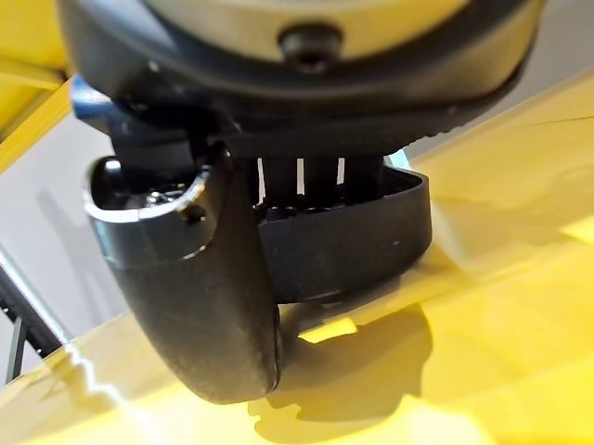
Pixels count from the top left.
From the viewpoint, the point at (563,172) is farther than the point at (323,334) by approximately 0.021 meters.
Straight-line distance, the point at (257,425) to the point at (507,329): 0.079 meters.
Measured point to point, the point at (563,172) and the point at (314,48) are 0.155 meters apart.
From the viewpoint of this photo, the point at (314,48) is 0.045 meters away.
In this image, the depth of the point at (257,425) is roughly 0.089 meters.
Relative to the camera, the point at (507,329) sits at a depth of 0.076 meters.
Going straight from the point at (323,334) to the point at (273,395) covers 0.029 meters.
The range from the camera to the point at (366,205) is 0.097 meters.
